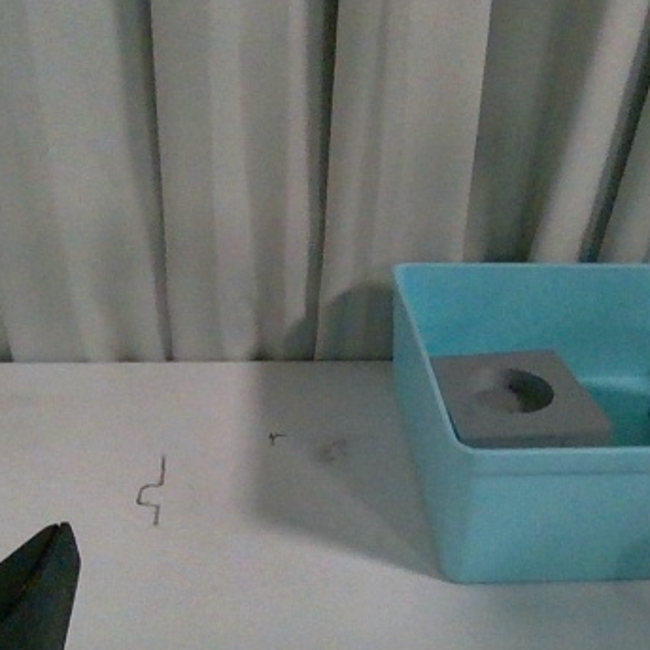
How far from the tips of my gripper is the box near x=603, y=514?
343 millimeters

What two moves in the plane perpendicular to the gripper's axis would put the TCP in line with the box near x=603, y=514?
right 154 millimeters, then down 198 millimeters

